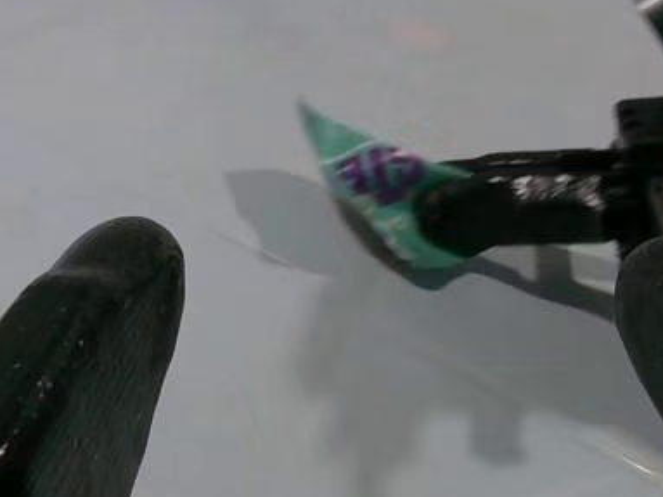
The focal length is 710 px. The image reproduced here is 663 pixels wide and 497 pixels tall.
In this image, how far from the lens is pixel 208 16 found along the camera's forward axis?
0.424m

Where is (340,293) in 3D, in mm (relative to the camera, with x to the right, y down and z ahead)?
(3, 15, 239)

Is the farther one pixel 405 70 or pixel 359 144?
pixel 405 70

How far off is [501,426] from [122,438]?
14.8cm

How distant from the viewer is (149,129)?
11.84 inches

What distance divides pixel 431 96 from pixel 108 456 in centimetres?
34.6

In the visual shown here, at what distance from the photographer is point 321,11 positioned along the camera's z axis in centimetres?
47.5

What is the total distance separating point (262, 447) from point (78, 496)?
117 mm

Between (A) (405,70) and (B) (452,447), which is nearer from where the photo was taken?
(B) (452,447)

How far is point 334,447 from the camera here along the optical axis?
189mm

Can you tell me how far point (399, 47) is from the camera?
45.0 cm

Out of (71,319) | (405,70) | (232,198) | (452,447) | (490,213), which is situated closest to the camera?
(71,319)

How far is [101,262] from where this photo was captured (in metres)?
0.084

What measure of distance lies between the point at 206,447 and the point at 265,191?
0.124 meters

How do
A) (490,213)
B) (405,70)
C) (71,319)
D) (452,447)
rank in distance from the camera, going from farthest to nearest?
(405,70)
(490,213)
(452,447)
(71,319)

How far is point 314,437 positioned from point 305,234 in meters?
0.091

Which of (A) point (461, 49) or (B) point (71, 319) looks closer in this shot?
(B) point (71, 319)

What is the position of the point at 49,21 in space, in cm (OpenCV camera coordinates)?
(-15.0, -12.1, 36.9)

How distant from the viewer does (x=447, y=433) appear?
7.88 inches

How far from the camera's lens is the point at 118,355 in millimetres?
77

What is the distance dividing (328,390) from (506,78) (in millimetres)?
305

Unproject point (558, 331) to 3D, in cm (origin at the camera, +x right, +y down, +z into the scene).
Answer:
(7.9, 2.9, 24.4)

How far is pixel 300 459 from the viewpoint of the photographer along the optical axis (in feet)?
0.602
